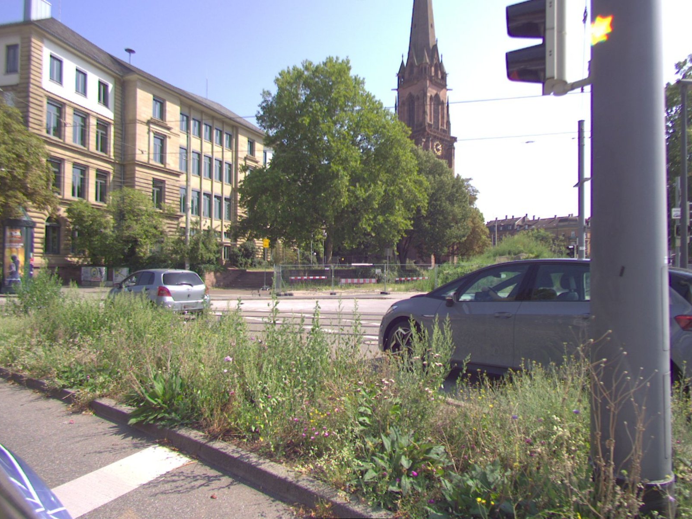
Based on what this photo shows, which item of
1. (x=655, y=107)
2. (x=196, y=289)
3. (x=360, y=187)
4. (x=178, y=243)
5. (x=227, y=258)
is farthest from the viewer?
(x=227, y=258)

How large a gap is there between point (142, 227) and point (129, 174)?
9.39 m

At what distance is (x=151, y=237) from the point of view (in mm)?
34961

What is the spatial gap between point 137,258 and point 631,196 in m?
36.9

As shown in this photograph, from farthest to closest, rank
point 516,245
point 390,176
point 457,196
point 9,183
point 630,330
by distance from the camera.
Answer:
1. point 457,196
2. point 516,245
3. point 390,176
4. point 9,183
5. point 630,330

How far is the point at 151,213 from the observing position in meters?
35.8

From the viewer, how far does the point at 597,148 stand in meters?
2.21

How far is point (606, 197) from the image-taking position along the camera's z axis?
2194 mm

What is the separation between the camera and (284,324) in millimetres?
12456

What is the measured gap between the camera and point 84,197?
38.8 m

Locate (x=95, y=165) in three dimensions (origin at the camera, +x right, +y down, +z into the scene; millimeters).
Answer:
(-22392, -8132, 39543)

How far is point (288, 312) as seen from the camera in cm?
1593

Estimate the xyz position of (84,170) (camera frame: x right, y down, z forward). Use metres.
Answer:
(-22.76, -7.61, 38.65)

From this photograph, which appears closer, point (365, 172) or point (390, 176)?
point (365, 172)

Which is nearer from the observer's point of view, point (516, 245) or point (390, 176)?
point (390, 176)

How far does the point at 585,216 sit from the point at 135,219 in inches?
1284

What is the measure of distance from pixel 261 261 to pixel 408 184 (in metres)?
27.2

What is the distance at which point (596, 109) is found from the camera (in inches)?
86.9

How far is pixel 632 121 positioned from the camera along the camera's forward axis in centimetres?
202

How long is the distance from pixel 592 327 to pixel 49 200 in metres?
33.1

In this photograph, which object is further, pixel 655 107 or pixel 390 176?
pixel 390 176

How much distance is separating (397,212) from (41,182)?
26612 mm

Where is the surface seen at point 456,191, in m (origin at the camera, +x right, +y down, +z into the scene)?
(12.85, -7.61, 49.52)
